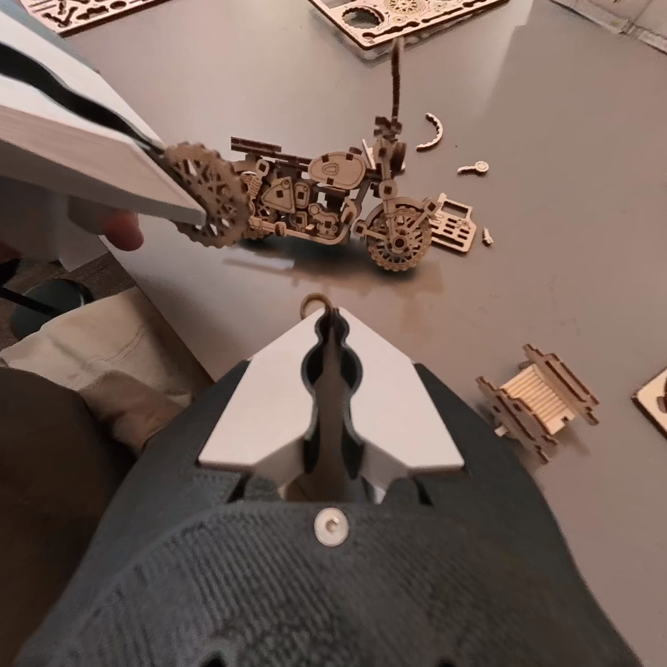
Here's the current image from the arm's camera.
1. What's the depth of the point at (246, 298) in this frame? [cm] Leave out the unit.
16.0
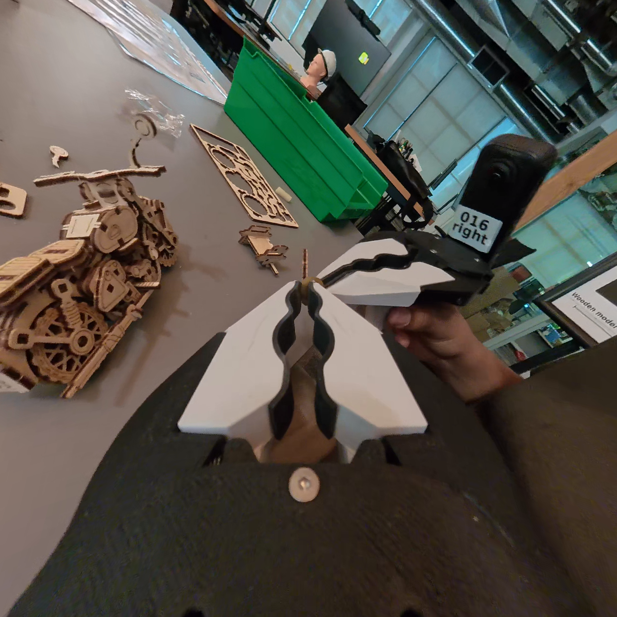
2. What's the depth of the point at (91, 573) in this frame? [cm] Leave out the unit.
4.0
